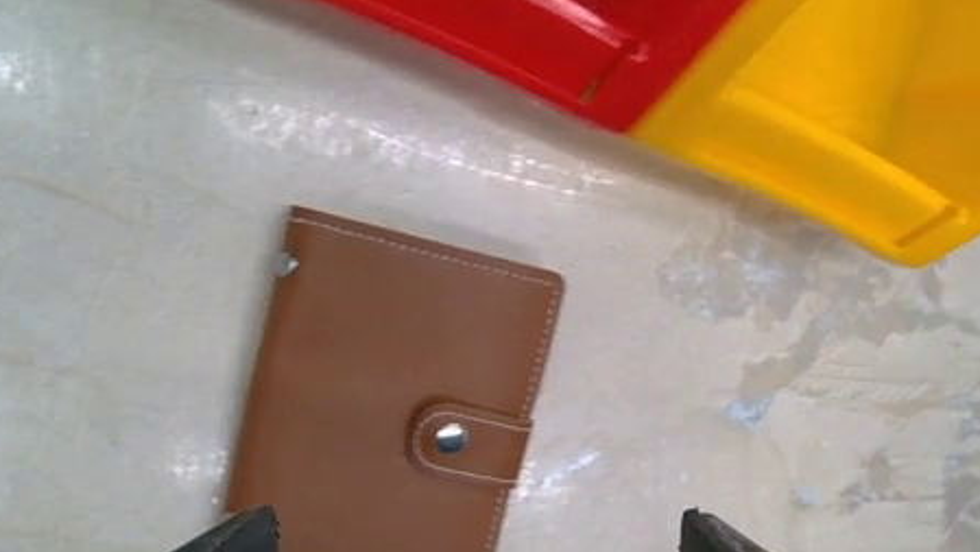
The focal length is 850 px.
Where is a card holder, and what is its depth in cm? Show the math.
Pixel: (404, 343)
Edge pixels: (252, 388), (524, 451)
Size in the image = sqrt((524 - 252)^2 + (451 - 388)^2) = 279 px
True size ≈ 8.0 cm
Depth = focal length * true size / size in the image = 850 * 8.0 / 279 = 24.4 cm
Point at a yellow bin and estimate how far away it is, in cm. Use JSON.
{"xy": [917, 75], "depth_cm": 28.7}
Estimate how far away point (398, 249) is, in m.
0.229
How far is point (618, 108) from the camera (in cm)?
21.9
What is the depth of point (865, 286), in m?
0.311
